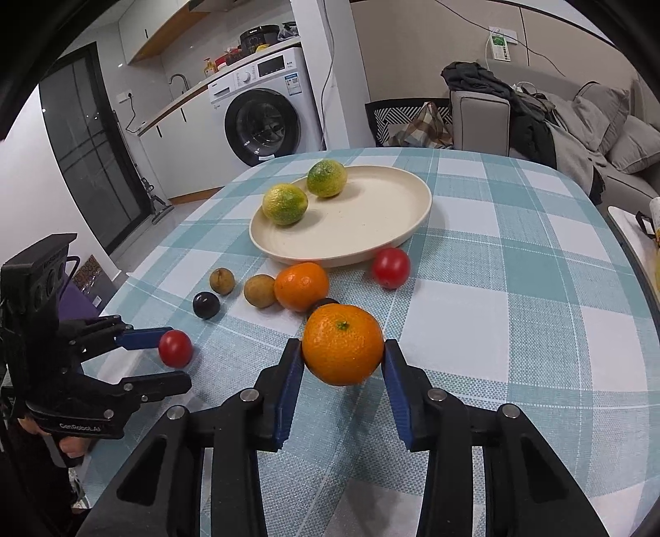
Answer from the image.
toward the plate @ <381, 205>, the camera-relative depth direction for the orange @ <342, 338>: farther
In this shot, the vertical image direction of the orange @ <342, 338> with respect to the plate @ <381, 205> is down.
